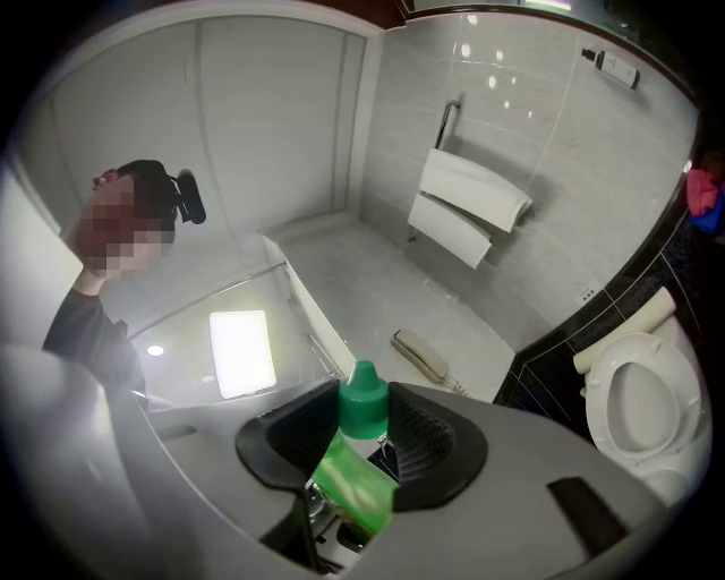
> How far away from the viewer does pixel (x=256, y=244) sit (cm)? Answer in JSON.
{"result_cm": 89.8}
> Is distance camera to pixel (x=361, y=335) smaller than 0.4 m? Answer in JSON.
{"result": false}
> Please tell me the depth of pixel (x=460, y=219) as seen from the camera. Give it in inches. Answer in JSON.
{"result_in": 21.5}
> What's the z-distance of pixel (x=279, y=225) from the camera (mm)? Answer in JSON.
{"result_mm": 915}
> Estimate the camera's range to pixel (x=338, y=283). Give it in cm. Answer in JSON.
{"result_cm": 75.4}
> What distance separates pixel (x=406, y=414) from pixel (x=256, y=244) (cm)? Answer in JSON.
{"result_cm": 110.5}
